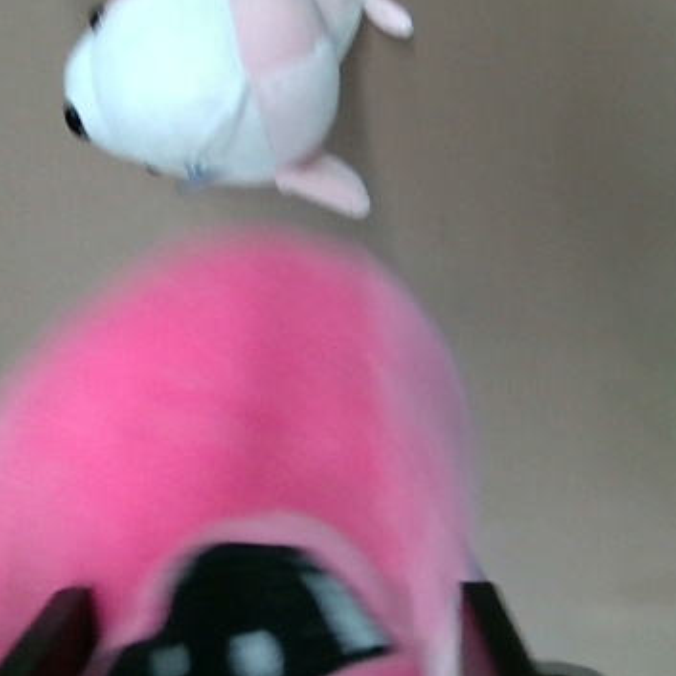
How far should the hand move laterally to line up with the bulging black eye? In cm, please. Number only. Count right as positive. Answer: -9.1
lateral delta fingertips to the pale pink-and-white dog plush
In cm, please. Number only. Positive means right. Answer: -2.9
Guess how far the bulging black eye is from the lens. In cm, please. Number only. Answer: 30.3
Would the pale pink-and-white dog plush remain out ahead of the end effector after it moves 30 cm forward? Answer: no
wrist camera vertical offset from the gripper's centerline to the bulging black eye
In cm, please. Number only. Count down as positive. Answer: -13.1
